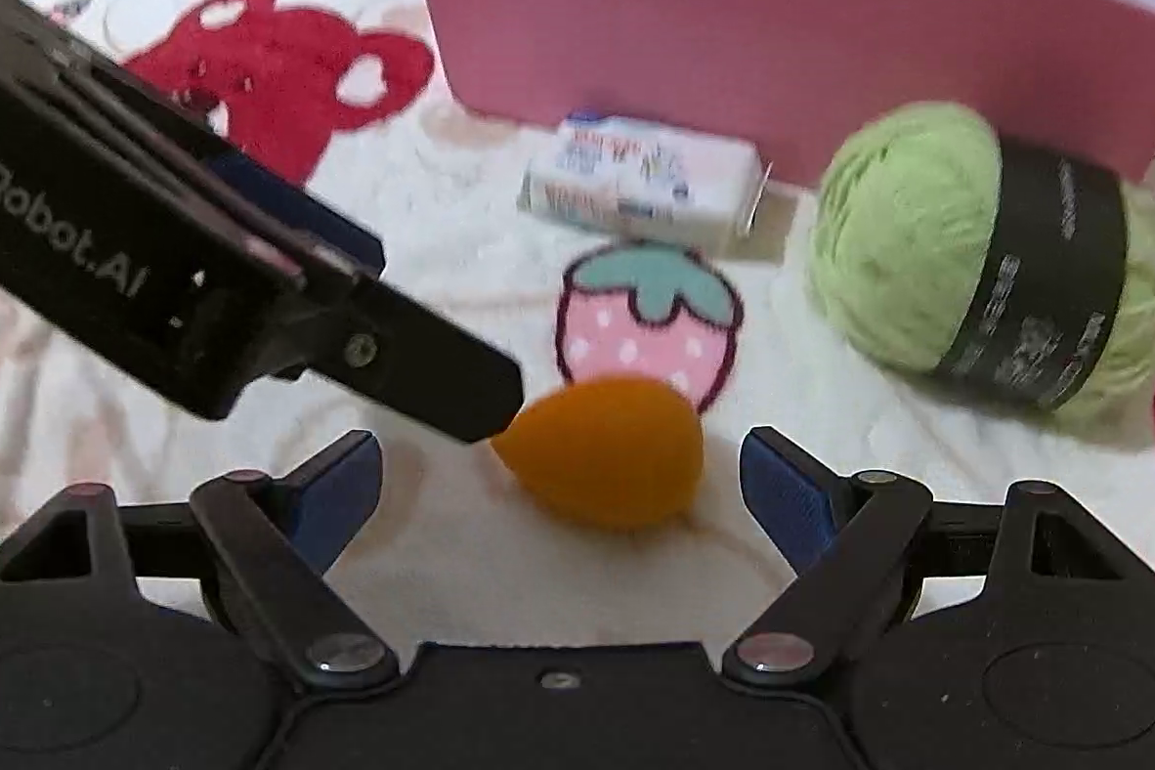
<question>the orange sponge, width</question>
<answer>~48 millimetres.</answer>
